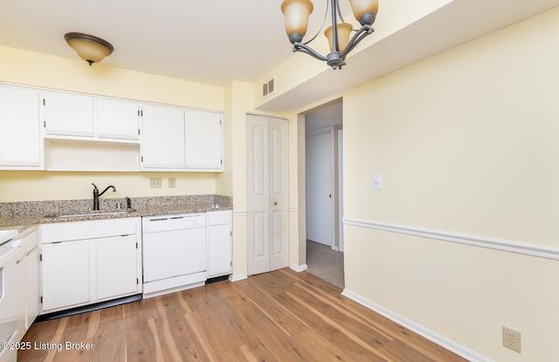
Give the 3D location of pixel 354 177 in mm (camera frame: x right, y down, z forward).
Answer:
(757, -40, 2572)

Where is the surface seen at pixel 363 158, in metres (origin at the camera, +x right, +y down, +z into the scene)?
(0.82, -0.22, 2.47)

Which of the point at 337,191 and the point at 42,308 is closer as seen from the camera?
the point at 42,308

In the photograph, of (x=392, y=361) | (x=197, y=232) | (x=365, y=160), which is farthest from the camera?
(x=197, y=232)

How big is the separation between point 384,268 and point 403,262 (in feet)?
0.66

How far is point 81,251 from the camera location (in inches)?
91.1

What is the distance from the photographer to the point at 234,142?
10.3 feet

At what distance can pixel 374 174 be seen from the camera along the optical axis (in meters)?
2.37

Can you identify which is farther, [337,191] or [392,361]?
[337,191]

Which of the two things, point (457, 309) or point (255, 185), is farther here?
point (255, 185)

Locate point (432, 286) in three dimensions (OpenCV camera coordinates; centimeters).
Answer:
(116, 80, 192)

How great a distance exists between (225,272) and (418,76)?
9.26 ft

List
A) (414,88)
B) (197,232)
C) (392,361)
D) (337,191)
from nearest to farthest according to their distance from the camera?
(392,361), (414,88), (197,232), (337,191)

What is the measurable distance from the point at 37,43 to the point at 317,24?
2485 millimetres

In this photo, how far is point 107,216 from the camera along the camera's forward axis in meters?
2.43

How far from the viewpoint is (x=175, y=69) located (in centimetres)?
285

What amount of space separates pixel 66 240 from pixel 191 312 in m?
1.29

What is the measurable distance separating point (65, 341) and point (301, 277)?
227 cm

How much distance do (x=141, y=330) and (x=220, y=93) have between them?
275 cm

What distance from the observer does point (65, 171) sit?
8.95ft

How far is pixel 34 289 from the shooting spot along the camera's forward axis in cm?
206

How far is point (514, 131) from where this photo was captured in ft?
4.99

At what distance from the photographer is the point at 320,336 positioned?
1.97 meters
